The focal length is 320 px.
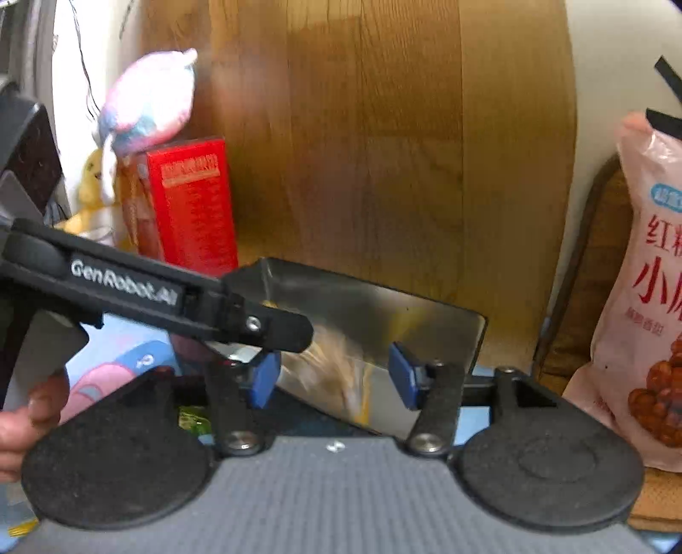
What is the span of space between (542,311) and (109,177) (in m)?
0.501

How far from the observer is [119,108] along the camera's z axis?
286 millimetres

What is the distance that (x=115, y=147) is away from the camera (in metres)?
0.313

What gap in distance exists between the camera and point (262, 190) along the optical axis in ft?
1.242

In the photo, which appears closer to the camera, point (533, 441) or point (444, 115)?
point (533, 441)

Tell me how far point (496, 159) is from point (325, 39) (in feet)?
0.641

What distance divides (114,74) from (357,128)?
0.711 m

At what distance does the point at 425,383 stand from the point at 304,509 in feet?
0.203

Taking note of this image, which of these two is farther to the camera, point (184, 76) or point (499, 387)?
point (184, 76)

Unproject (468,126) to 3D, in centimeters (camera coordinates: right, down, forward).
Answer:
(10.4, -11.8, 21.3)

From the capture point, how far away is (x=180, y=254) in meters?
0.340

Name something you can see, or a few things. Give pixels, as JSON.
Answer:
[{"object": "tin", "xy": [426, 315]}]

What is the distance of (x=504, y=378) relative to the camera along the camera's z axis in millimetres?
83

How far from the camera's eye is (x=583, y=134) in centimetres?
17.1

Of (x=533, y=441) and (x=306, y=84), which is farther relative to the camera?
(x=306, y=84)

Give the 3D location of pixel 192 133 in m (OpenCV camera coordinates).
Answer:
(-0.213, -0.216, 0.409)

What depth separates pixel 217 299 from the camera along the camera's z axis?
99 millimetres

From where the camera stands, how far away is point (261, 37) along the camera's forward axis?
0.930 feet
